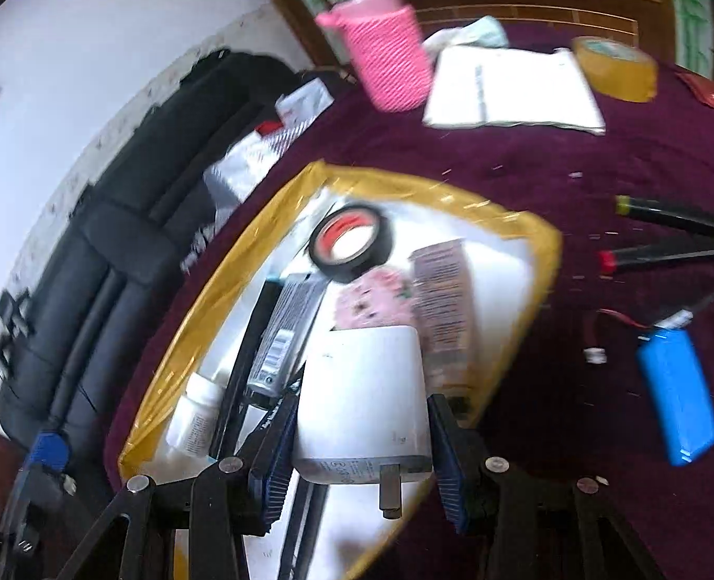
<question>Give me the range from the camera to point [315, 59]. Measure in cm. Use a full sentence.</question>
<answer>The depth of point [315, 59] is 126.2 cm.</answer>
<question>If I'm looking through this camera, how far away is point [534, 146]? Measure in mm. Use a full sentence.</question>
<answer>Point [534, 146] has a depth from the camera of 221 mm.</answer>
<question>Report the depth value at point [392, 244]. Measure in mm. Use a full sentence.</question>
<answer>Point [392, 244] is at a depth of 213 mm.</answer>
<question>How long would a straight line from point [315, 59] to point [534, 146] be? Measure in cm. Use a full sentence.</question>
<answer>The segment joining point [315, 59] and point [534, 146] has a length of 148.8 cm.</answer>
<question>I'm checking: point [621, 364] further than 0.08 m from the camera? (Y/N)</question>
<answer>Y</answer>
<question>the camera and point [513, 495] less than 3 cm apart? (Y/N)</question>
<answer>N</answer>
